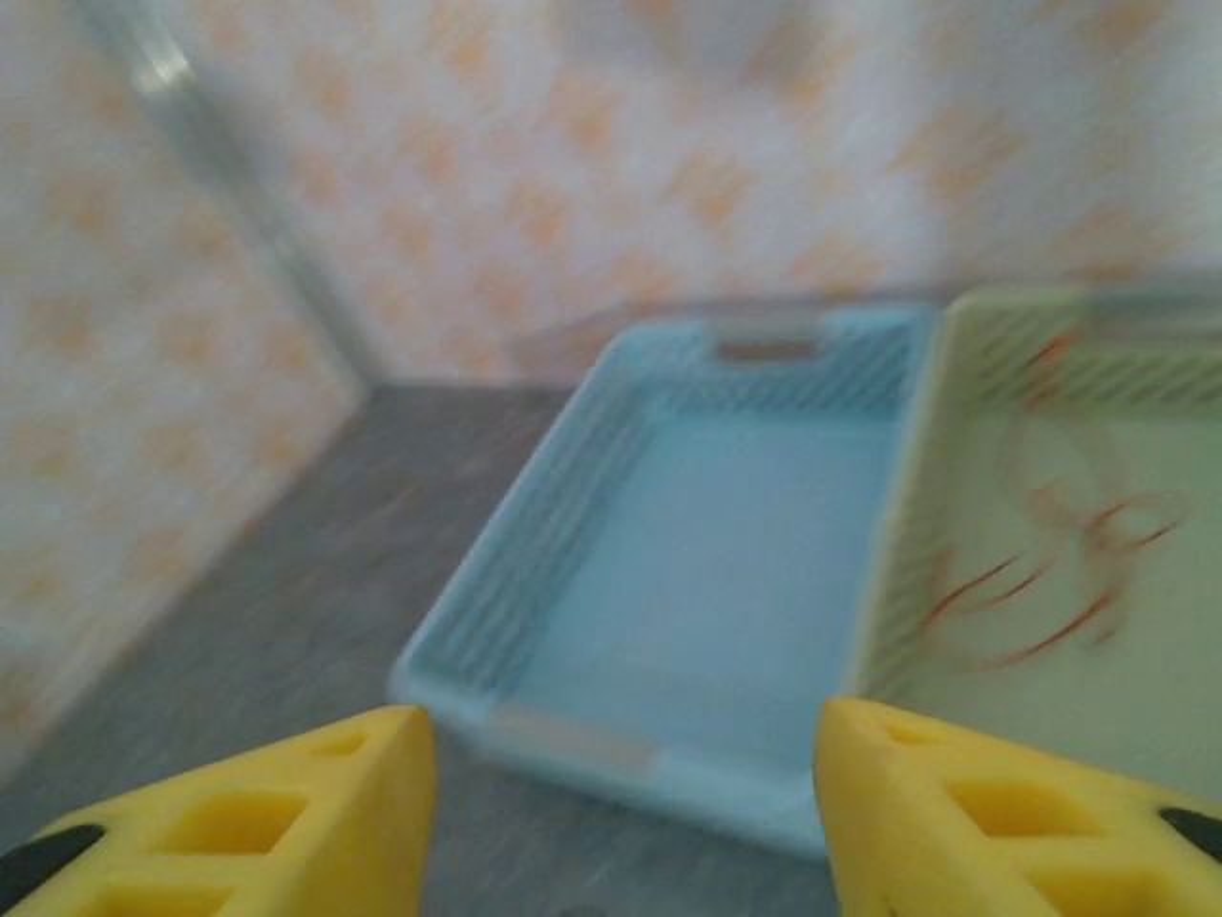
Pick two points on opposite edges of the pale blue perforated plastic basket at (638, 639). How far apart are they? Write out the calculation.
Physical size ≈ 29.2 cm
Edge pixels: (600, 793), (699, 322)
Size in the image = √((699 - 600)² + (793 - 322)²) = 481 px
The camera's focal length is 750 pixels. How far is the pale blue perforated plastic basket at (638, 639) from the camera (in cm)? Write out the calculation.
Distance from the camera = focal length · physical size / size in the image = 750 · 29.2 / 481 = 45.5 cm
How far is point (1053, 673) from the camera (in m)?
0.32
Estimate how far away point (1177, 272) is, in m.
0.38
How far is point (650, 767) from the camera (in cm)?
27.5
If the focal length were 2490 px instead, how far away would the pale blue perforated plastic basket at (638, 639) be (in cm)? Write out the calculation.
Distance from the camera = focal length · physical size / size in the image = 2490 · 29.2 / 481 = 151.2 cm
